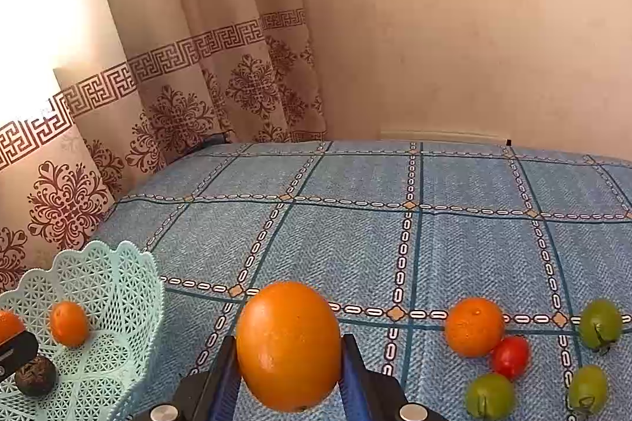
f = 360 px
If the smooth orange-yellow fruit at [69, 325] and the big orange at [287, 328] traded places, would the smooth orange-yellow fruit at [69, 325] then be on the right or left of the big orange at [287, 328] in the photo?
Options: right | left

right

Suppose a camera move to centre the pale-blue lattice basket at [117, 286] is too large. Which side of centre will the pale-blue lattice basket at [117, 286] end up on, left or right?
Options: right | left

right

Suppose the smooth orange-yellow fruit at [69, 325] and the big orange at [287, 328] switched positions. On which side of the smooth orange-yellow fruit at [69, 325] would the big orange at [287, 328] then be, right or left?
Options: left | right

left

